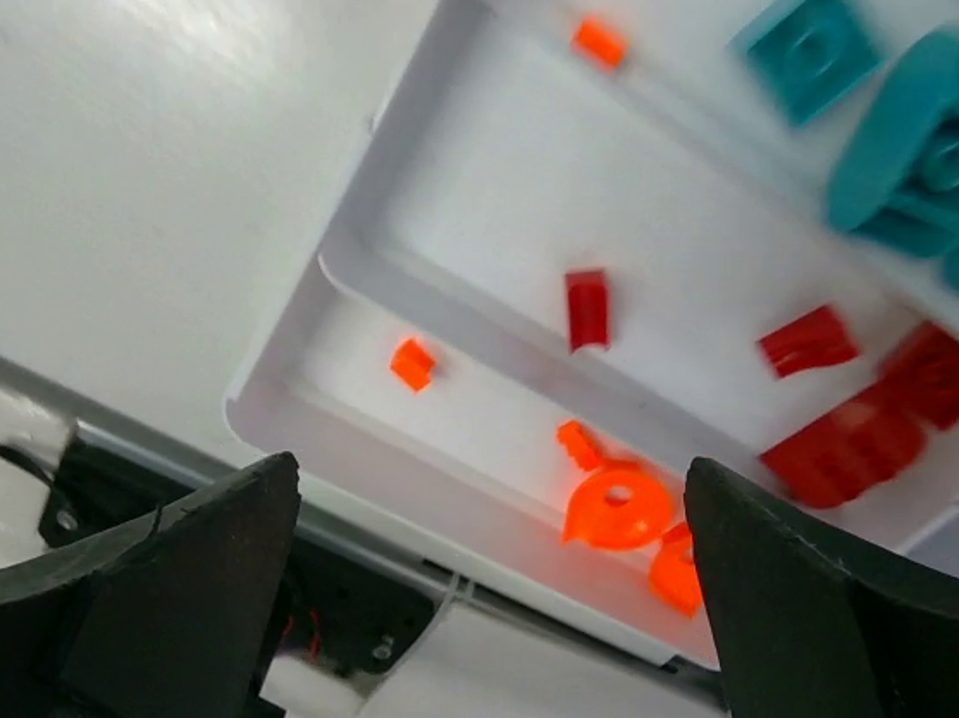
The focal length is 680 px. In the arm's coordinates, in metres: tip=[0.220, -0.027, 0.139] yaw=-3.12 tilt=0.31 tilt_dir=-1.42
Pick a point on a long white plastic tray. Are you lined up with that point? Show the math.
Long white plastic tray: at (517, 169)
Where the gripper would land: (517, 253)
Error right in the picture: about 0.001 m
Error up in the picture: about 0.032 m
Picture right, in the arm's axes = (cos(yaw), sin(yaw)) = (cos(-3.12), sin(-3.12)) = (-1.000, -0.022)
Picture up, in the arm's axes = (-sin(yaw), cos(yaw)) = (0.022, -1.000)
Move = error right * picture right + error up * picture up = 0.001 * (-1.000, -0.022) + 0.032 * (0.022, -1.000) = (0.000, -0.032) m
Goal = tip + move = (0.220, -0.027) + (0.000, -0.032) = (0.220, -0.059) m
Length of the move = sqrt(0.000^2 + (-0.032)^2) = 0.032 m
Lined up (within 0.02 m)? 0.032 >= 0.02, so no
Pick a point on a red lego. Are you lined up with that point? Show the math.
Red lego: at (589, 293)
Where the gripper would land: (517, 253)
Error right in the picture: about 0.028 m
Error up in the picture: about -0.012 m
Picture right, in the arm's axes = (cos(yaw), sin(yaw)) = (cos(-3.12), sin(-3.12)) = (-1.000, -0.022)
Picture up, in the arm's axes = (-sin(yaw), cos(yaw)) = (0.022, -1.000)
Move = error right * picture right + error up * picture up = 0.028 * (-1.000, -0.022) + (-0.012) * (0.022, -1.000) = (-0.028, 0.011) m
Goal = tip + move = (0.220, -0.027) + (-0.028, 0.011) = (0.192, -0.016) m
Length of the move = sqrt((-0.028)^2 + 0.011^2) = 0.030 m
Lined up (within 0.02 m)? 0.030 >= 0.02, so no
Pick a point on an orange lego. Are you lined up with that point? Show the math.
Orange lego: at (414, 364)
Where the gripper would land: (517, 253)
Error right in the picture: about -0.042 m
Error up in the picture: about -0.045 m
Picture right, in the arm's axes = (cos(yaw), sin(yaw)) = (cos(-3.12), sin(-3.12)) = (-1.000, -0.022)
Picture up, in the arm's axes = (-sin(yaw), cos(yaw)) = (0.022, -1.000)
Move = error right * picture right + error up * picture up = -0.042 * (-1.000, -0.022) + (-0.045) * (0.022, -1.000) = (0.041, 0.046) m
Goal = tip + move = (0.220, -0.027) + (0.041, 0.046) = (0.261, 0.019) m
Length of the move = sqrt(0.041^2 + 0.046^2) = 0.062 m
Lined up (within 0.02 m)? 0.062 >= 0.02, so no
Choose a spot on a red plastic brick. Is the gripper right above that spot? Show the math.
Red plastic brick: at (934, 376)
Where the gripper would land: (517, 253)
Error right in the picture: about 0.161 m
Error up in the picture: about -0.040 m
Picture right, in the arm's axes = (cos(yaw), sin(yaw)) = (cos(-3.12), sin(-3.12)) = (-1.000, -0.022)
Picture up, in the arm's axes = (-sin(yaw), cos(yaw)) = (0.022, -1.000)
Move = error right * picture right + error up * picture up = 0.161 * (-1.000, -0.022) + (-0.040) * (0.022, -1.000) = (-0.162, 0.036) m
Goal = tip + move = (0.220, -0.027) + (-0.162, 0.036) = (0.058, 0.009) m
Length of the move = sqrt((-0.162)^2 + 0.036^2) = 0.166 m
Lined up (within 0.02 m)? 0.166 >= 0.02, so no
